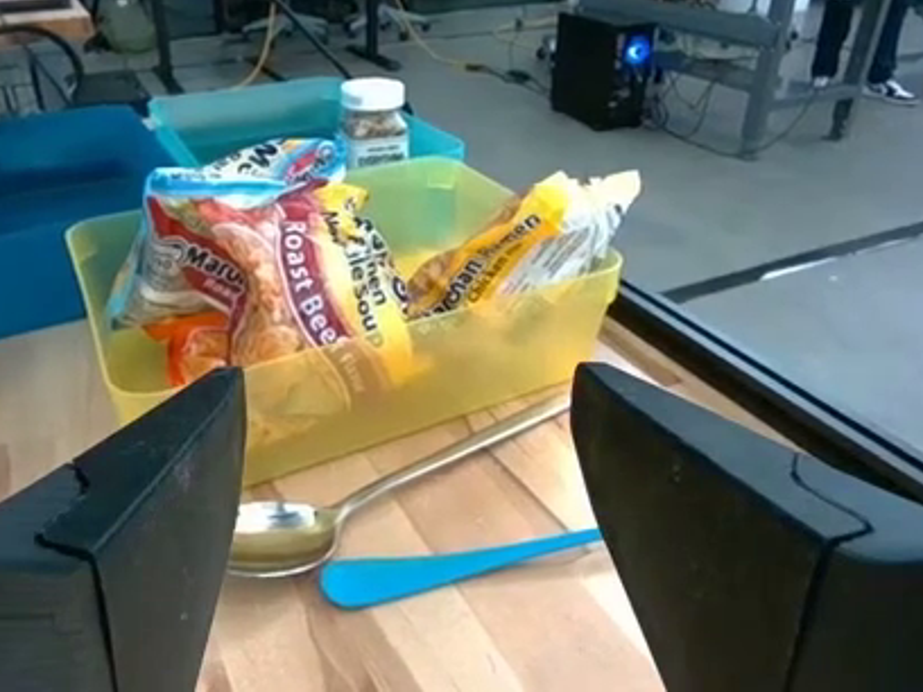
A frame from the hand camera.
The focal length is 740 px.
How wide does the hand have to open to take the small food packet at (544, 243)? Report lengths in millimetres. 41 mm
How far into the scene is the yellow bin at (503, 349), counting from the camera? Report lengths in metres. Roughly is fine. 0.35 m
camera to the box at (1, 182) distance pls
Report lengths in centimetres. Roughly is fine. 63 cm
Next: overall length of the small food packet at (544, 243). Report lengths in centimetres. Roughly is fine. 11 cm
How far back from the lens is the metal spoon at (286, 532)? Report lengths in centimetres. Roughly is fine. 28 cm
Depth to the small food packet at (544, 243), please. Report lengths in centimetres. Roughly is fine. 33 cm
